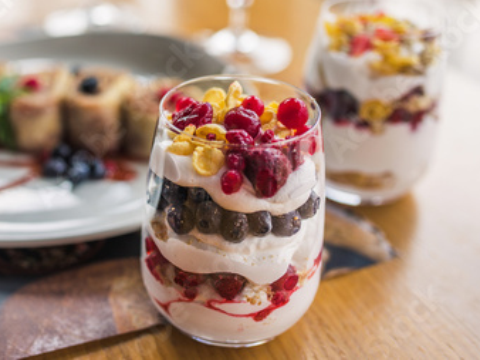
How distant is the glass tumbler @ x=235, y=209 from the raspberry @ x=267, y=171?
0.9 inches
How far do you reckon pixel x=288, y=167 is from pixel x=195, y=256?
2.4 inches
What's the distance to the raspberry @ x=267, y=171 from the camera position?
18.8 inches
